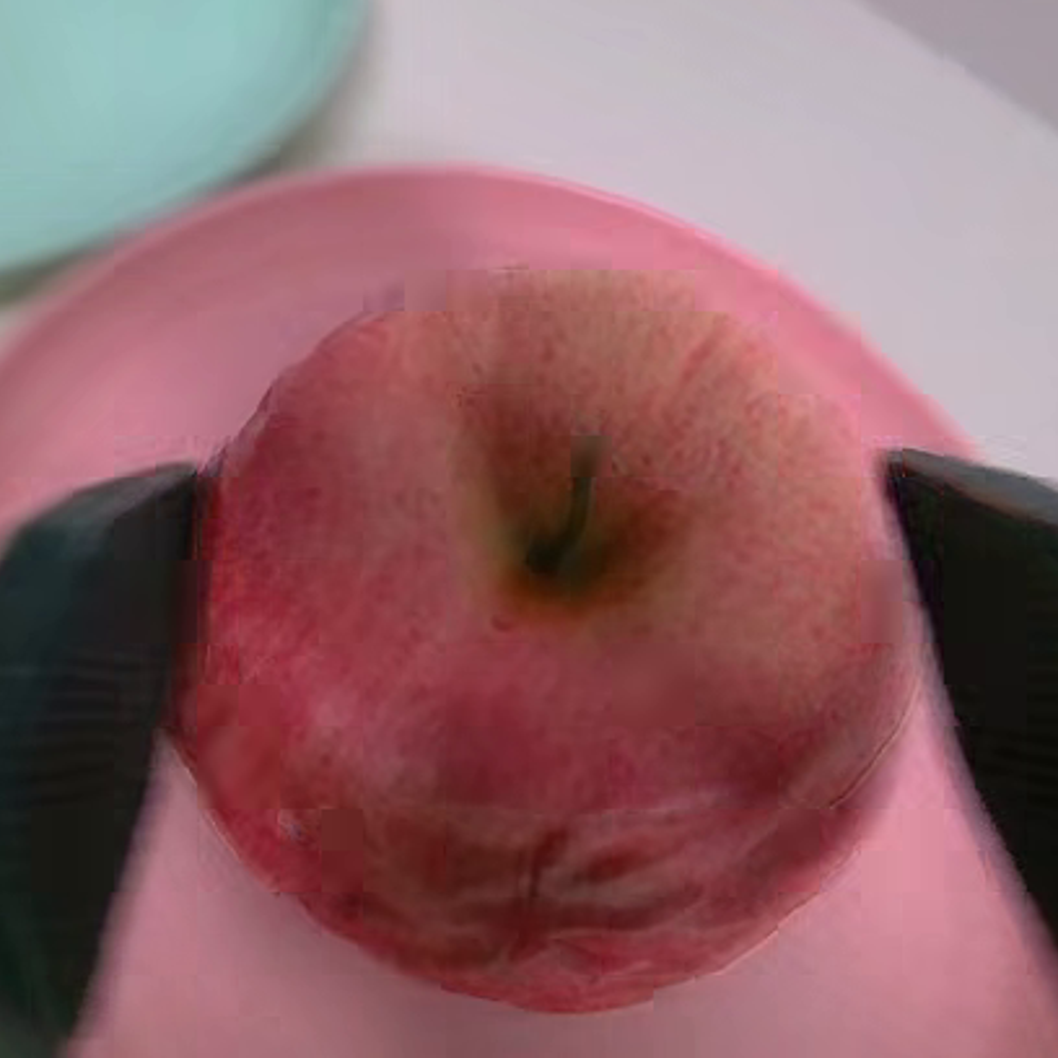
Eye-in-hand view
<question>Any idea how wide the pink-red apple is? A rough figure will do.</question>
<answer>Around 6 centimeters</answer>
